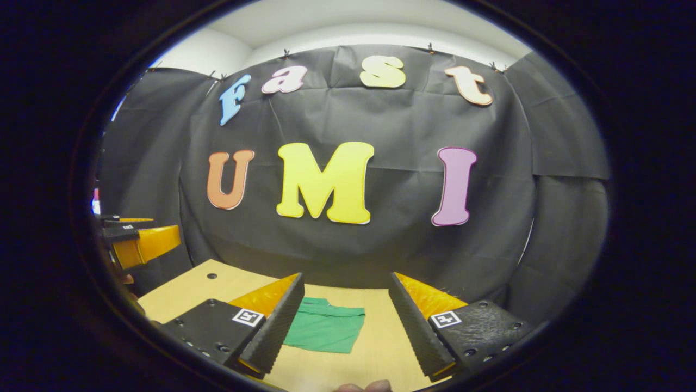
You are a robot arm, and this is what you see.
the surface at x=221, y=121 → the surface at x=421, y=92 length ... 41 in
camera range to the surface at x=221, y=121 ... 27 in
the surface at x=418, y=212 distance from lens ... 22 in
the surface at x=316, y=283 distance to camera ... 26 in
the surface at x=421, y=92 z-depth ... 22 in
